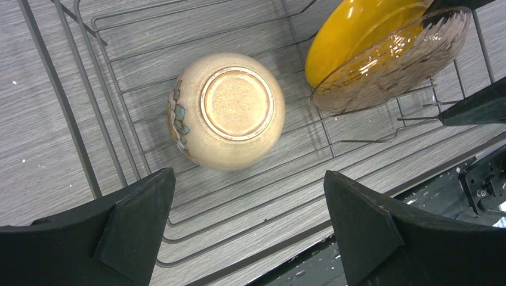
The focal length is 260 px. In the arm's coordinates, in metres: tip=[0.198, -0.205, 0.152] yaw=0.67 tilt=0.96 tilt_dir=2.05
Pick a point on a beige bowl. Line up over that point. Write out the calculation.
Beige bowl: at (225, 98)
Spot straight below the gripper: (227, 170)
Offset right in the picture ≈ -0.004 m
Offset up in the picture ≈ 0.056 m
Picture right, in the arm's axes = (cos(yaw), sin(yaw)) = (cos(0.67), sin(0.67)) = (0.784, 0.621)
Picture up, in the arm's axes = (-sin(yaw), cos(yaw)) = (-0.621, 0.784)
Move = offset right * picture right + offset up * picture up = -0.004 * (0.784, 0.621) + 0.056 * (-0.621, 0.784) = (-0.038, 0.041) m
Goal = tip + move = (0.198, -0.205) + (-0.038, 0.041) = (0.160, -0.164) m
Length of the move = sqrt((-0.038)^2 + 0.041^2) = 0.056 m
Lined up before moving (within 0.02 m)? 0.056 >= 0.02, so no
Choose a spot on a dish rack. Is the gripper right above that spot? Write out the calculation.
Dish rack: at (134, 47)
Spot straight below the gripper: (227, 170)
Offset right in the picture ≈ -0.086 m
Offset up in the picture ≈ 0.125 m
Picture right, in the arm's axes = (cos(yaw), sin(yaw)) = (cos(0.67), sin(0.67)) = (0.784, 0.621)
Picture up, in the arm's axes = (-sin(yaw), cos(yaw)) = (-0.621, 0.784)
Move = offset right * picture right + offset up * picture up = -0.086 * (0.784, 0.621) + 0.125 * (-0.621, 0.784) = (-0.145, 0.045) m
Goal = tip + move = (0.198, -0.205) + (-0.145, 0.045) = (0.053, -0.160) m
Length of the move = sqrt((-0.145)^2 + 0.045^2) = 0.152 m
Lined up (within 0.02 m)? 0.152 >= 0.02, so no
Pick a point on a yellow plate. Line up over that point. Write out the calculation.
Yellow plate: at (363, 21)
Spot straight below the gripper: (227, 170)
Offset right in the picture ≈ 0.101 m
Offset up in the picture ≈ 0.120 m
Picture right, in the arm's axes = (cos(yaw), sin(yaw)) = (cos(0.67), sin(0.67)) = (0.784, 0.621)
Picture up, in the arm's axes = (-sin(yaw), cos(yaw)) = (-0.621, 0.784)
Move = offset right * picture right + offset up * picture up = 0.101 * (0.784, 0.621) + 0.120 * (-0.621, 0.784) = (0.005, 0.157) m
Goal = tip + move = (0.198, -0.205) + (0.005, 0.157) = (0.203, -0.048) m
Length of the move = sqrt(0.005^2 + 0.157^2) = 0.157 m
Lined up before moving (within 0.02 m)? 0.157 >= 0.02, so no
